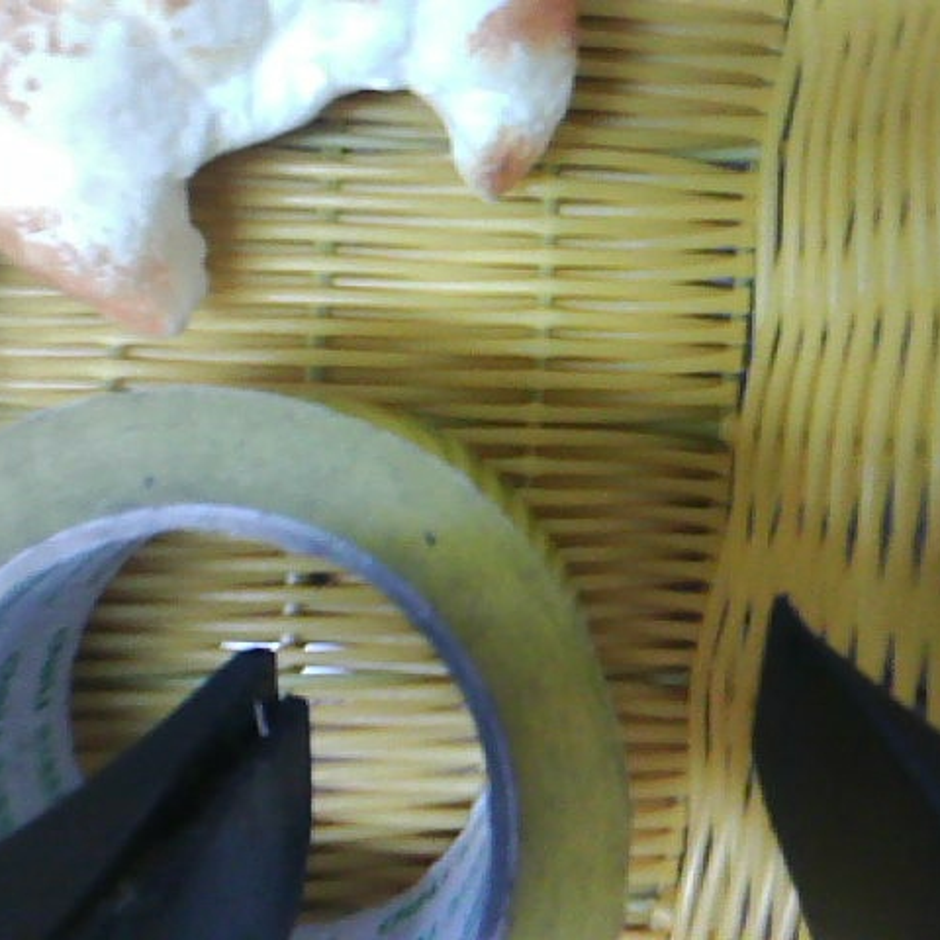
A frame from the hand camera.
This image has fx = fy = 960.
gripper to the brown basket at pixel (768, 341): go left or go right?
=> right
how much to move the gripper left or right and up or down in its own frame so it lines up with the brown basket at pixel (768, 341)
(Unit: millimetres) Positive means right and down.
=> [42, -29]
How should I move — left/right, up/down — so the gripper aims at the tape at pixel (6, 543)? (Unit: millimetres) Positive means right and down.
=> [-66, -17]
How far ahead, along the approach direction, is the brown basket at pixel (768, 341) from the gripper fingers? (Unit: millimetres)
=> 65
